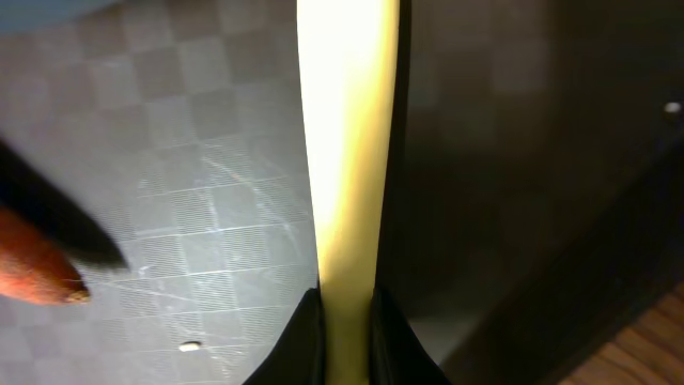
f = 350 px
Pixel (371, 96) has a depth from the camera of 3 inches.
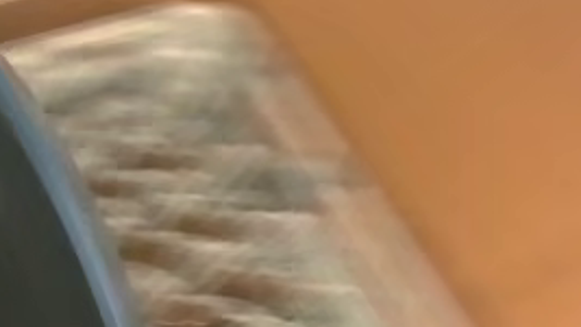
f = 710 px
Pixel (364, 25) has a depth from the camera of 24 inches.
